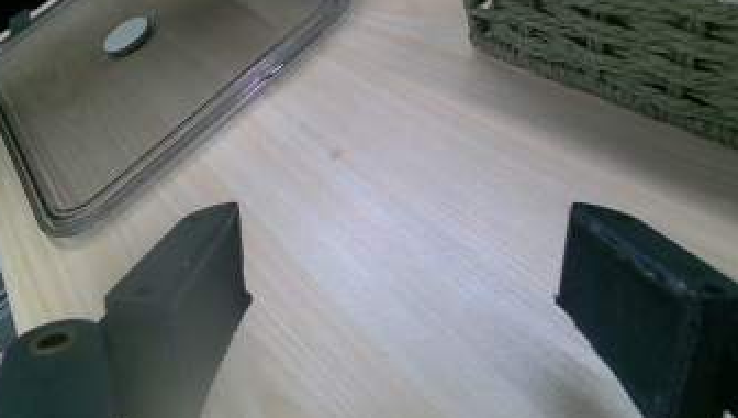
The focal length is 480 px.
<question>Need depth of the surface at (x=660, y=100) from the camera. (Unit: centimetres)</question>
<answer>15.5cm</answer>
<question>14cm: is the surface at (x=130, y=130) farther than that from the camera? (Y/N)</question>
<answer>Y</answer>
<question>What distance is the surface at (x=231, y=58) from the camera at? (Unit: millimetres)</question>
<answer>271mm</answer>
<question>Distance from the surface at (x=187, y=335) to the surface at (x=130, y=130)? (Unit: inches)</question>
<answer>9.0in</answer>
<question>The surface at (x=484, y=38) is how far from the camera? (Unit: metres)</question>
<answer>0.201m</answer>
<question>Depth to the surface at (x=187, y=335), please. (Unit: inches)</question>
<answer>2.8in</answer>
